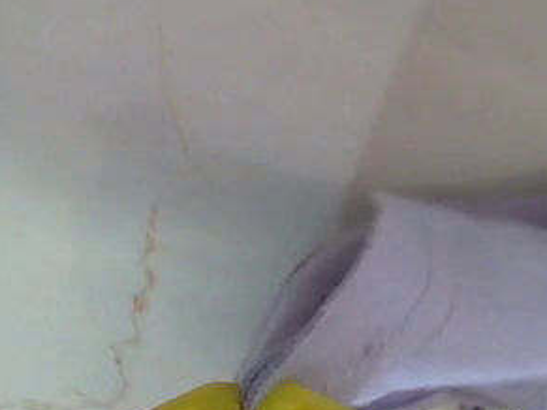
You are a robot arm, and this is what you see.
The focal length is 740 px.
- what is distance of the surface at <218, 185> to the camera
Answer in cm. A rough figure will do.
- Roughly 31 cm.
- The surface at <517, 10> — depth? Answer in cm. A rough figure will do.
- 32 cm.
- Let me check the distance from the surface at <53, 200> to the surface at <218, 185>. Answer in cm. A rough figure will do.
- Roughly 7 cm in a straight line.
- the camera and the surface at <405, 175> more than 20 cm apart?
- Yes.
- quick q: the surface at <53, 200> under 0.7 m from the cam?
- Yes.
